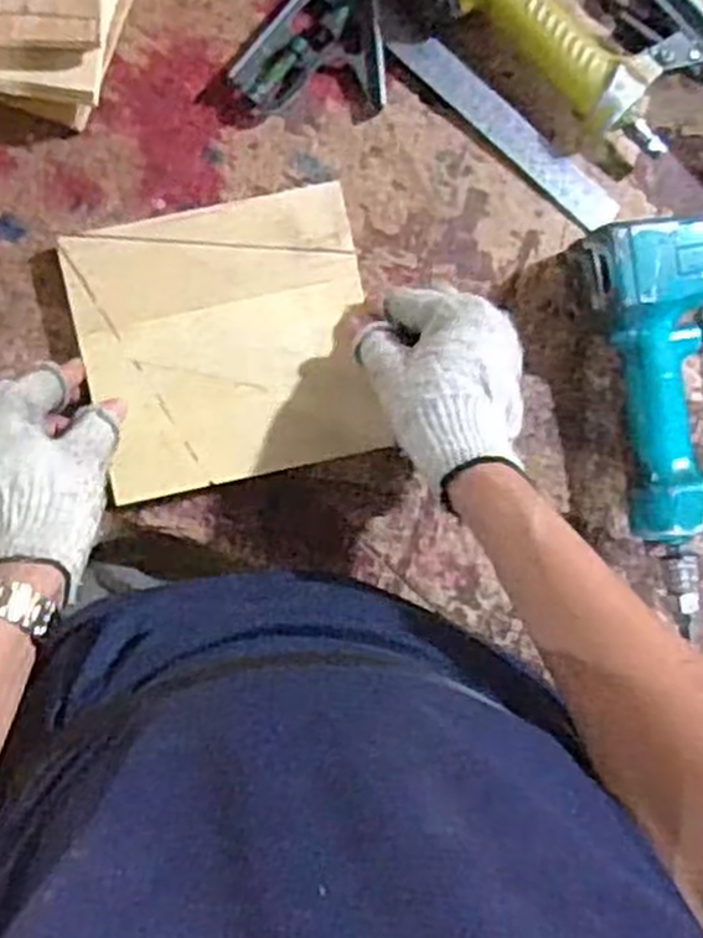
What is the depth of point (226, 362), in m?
0.570
